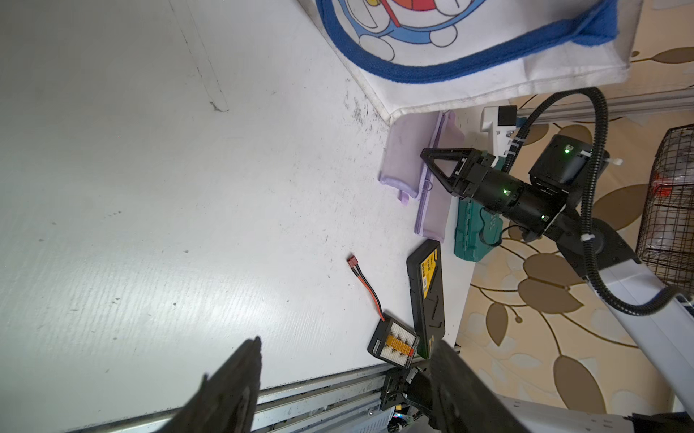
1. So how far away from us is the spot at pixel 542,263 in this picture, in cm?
Depth: 67.7 centimetres.
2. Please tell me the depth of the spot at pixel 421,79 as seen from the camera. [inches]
It's roughly 7.9 inches from the lens.
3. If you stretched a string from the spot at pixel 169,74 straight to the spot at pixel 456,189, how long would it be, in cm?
They're about 38.3 centimetres apart.
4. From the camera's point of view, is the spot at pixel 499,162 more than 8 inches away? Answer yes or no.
Yes.
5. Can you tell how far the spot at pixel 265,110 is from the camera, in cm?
The depth is 24.2 centimetres.
